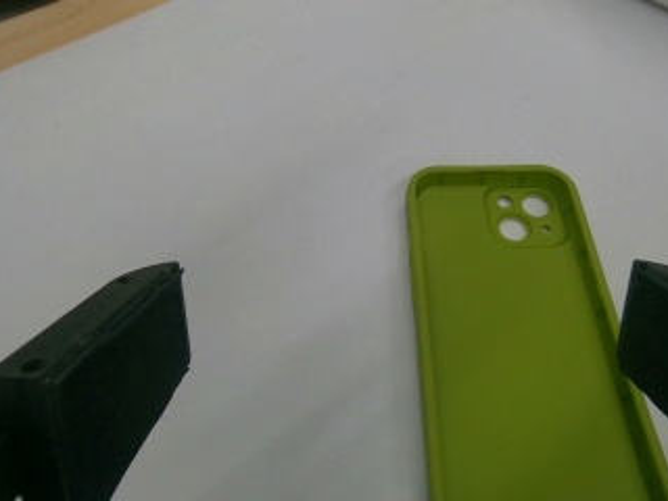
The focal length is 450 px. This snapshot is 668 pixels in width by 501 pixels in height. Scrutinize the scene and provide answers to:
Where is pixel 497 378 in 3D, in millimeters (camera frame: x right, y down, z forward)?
(62, 48, 167)

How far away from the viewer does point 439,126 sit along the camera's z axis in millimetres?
240

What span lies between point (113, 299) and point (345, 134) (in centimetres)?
18.3

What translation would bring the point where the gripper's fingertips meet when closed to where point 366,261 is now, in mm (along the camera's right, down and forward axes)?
(-1, -2, 85)

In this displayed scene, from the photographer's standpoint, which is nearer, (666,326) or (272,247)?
(666,326)

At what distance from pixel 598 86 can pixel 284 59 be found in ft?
0.60

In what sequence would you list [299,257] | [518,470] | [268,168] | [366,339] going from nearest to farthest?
1. [518,470]
2. [366,339]
3. [299,257]
4. [268,168]

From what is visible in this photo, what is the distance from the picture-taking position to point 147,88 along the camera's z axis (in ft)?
0.88

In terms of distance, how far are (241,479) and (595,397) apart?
0.427 feet

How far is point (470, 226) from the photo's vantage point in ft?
0.66

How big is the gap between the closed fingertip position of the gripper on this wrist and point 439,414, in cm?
7.5

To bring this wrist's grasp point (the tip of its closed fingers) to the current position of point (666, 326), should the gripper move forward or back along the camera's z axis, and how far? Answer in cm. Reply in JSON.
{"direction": "back", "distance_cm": 3.4}

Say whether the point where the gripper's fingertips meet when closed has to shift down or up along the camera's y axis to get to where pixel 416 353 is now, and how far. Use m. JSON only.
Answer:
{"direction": "down", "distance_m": 0.033}

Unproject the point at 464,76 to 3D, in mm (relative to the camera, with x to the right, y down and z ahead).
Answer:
(76, -102, 260)

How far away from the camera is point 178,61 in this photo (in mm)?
281

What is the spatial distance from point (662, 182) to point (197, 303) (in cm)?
22.5

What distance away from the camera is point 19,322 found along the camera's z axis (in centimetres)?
19.3

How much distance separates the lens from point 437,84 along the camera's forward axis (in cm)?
25.7

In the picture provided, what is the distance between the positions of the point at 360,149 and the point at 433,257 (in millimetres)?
74

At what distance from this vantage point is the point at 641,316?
0.277 ft

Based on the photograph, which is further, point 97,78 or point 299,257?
point 97,78

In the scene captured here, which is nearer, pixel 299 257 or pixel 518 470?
pixel 518 470

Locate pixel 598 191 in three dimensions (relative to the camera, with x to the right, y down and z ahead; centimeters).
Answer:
(12.7, -2.9, 21.1)

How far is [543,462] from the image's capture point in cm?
15.1

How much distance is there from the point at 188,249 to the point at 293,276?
50 millimetres

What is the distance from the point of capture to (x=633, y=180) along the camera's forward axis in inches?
8.38

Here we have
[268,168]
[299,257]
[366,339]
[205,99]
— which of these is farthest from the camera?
[205,99]
